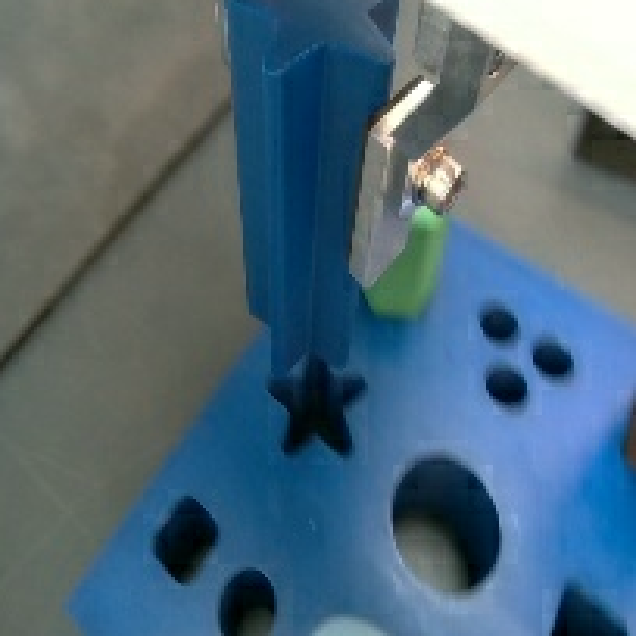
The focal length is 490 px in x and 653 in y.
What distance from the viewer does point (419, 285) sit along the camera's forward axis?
0.771 feet

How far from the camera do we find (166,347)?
300mm

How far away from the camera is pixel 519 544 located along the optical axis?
0.20m

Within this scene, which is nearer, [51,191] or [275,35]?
[275,35]

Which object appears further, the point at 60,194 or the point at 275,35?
the point at 60,194

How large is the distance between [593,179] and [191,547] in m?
0.34

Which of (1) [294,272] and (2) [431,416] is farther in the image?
(2) [431,416]

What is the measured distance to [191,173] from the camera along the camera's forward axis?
1.219 feet

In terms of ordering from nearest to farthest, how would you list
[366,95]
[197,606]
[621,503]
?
[366,95] → [197,606] → [621,503]

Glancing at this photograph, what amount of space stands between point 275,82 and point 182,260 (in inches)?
9.26

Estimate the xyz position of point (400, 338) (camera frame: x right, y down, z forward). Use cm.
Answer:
(4.0, 0.7, 24.4)

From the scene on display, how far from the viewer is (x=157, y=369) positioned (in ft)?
0.96

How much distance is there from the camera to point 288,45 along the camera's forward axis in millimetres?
114

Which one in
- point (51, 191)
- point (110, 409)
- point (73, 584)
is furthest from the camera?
point (51, 191)

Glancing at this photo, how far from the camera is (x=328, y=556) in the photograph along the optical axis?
197 millimetres

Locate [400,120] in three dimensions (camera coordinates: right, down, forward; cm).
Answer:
(1.9, -3.4, 11.3)

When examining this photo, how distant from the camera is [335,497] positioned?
207mm

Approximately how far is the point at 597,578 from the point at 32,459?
0.906 ft

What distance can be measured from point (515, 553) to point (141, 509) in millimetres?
152

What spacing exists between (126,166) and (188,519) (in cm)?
21.3

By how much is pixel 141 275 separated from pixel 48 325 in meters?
0.06

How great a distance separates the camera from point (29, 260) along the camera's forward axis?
0.985ft

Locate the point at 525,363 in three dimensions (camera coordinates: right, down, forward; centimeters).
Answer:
(9.7, 1.6, 23.8)
